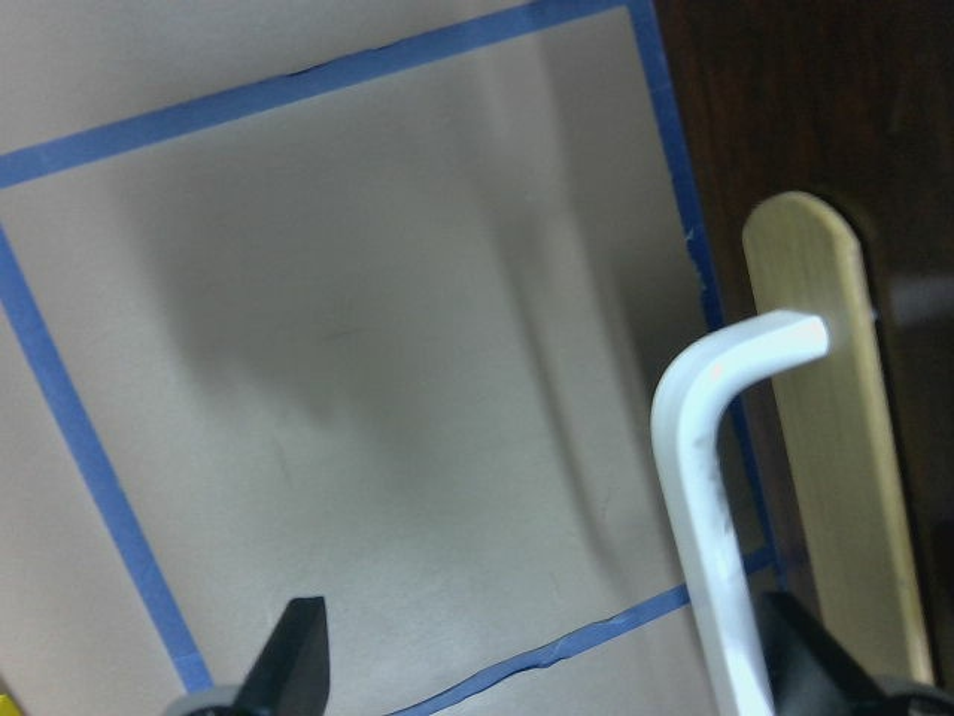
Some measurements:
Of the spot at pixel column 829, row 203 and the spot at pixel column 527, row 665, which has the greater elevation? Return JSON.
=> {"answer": "spot at pixel column 829, row 203"}
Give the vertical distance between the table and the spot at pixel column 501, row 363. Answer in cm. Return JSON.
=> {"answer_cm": 0.0}
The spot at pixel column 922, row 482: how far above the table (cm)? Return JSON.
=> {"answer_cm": 13.7}
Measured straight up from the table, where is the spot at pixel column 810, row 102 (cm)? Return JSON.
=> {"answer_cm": 12.1}
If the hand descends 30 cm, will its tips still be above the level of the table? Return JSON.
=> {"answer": false}
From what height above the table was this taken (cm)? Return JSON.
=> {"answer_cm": 25.8}
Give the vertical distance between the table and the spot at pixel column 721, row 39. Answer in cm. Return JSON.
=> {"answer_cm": 9.8}
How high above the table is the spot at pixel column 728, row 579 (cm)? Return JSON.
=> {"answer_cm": 11.8}
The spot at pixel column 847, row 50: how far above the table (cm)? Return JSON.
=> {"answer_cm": 13.1}
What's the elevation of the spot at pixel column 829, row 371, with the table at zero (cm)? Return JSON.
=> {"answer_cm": 12.1}
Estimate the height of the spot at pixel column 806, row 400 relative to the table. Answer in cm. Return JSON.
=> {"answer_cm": 11.0}
